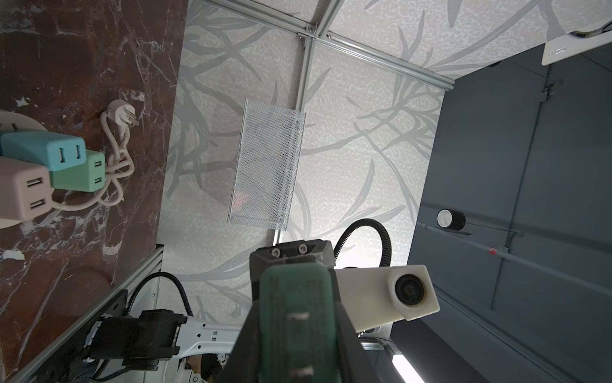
What's the lateral misalignment of the green adapter at 79,172 relative to the jaws, in mm? Answer: left by 238 millimeters
how much further forward from the jaw tips to the green adapter at 79,172
(Unit: mm) Answer: 155 millimeters
From the gripper's perspective, how far above or below its aim is the green adapter at 79,172, in mm? Answer: up by 1 millimeter
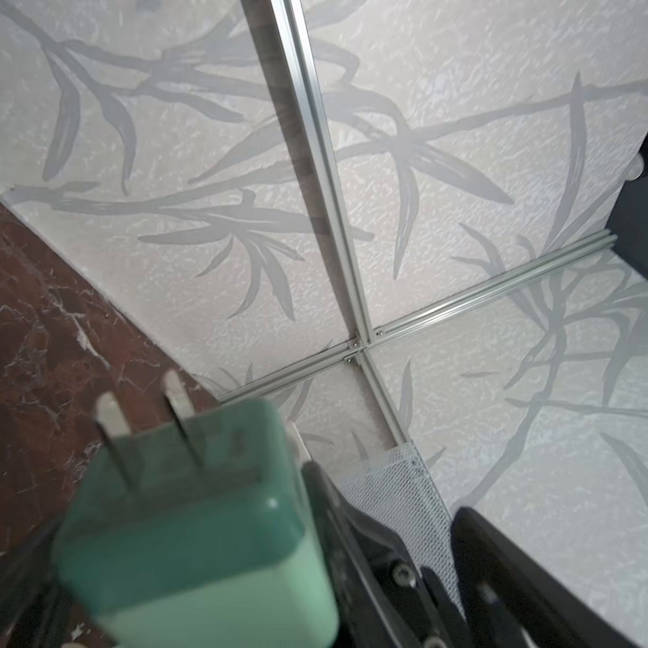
What's the lateral misalignment of the plug at 193,533 relative to the jaws, in mm? Answer: left by 11 millimeters
